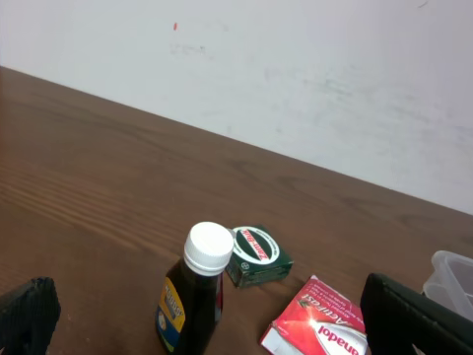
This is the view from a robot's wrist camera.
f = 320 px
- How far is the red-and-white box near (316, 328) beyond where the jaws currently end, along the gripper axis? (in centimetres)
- 10.6cm
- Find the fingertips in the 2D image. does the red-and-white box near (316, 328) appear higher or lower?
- lower
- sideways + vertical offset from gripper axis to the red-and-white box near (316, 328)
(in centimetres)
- right 9.2cm, then down 14.8cm
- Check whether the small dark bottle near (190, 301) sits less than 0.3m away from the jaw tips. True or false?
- true
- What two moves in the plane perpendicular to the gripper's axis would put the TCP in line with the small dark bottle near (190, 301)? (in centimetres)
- left 0.7cm, then down 9.1cm
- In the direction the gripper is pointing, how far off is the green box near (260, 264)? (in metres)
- 0.174m
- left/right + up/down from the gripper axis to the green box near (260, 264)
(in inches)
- right 2.3in, then down 5.6in
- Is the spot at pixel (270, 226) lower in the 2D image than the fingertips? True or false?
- false
